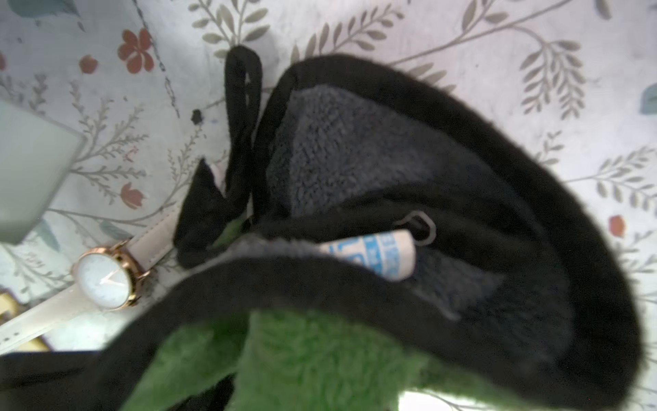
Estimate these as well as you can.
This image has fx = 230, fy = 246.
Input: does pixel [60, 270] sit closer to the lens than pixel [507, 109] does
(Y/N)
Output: N
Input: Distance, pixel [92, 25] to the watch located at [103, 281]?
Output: ~0.108 m
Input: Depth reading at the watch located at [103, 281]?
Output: ~0.113 m
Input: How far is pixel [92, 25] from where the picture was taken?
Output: ~0.097 m
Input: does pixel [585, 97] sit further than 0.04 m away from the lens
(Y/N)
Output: Y
